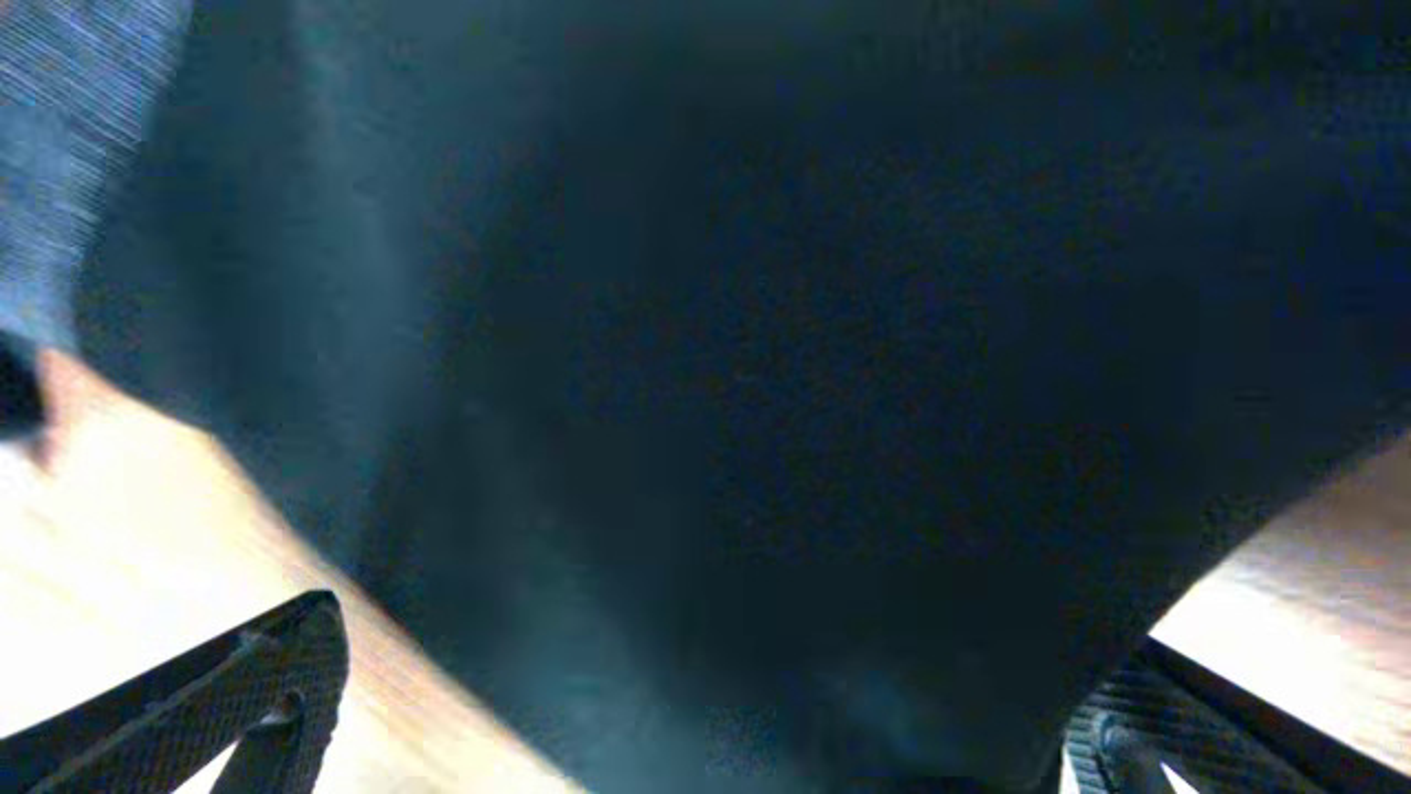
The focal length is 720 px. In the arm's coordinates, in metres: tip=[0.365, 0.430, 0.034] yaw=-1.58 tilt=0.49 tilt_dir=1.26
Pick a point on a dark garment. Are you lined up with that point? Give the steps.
Dark garment: at (777, 340)
Going straight down, the gripper lands at: (800, 531)
Offset right in the picture ≈ -0.005 m
Offset up in the picture ≈ 0.035 m
Picture right, in the arm's axes = (cos(yaw), sin(yaw)) = (cos(-1.58), sin(-1.58)) = (-0.009, -1.000)
Picture up, in the arm's axes = (-sin(yaw), cos(yaw)) = (1.000, -0.009)
Move = offset right × picture right + offset up × picture up = -0.005 × (-0.009, -1.000) + 0.035 × (1.000, -0.009) = (0.035, 0.005) m
New position = tip + move = (0.365, 0.430) + (0.035, 0.005) = (0.400, 0.435) m
Distance to move = √(0.035² + 0.005²) = 0.035 m
Lined up (within 0.02 m)? 0.035 ≥ 0.02, so no
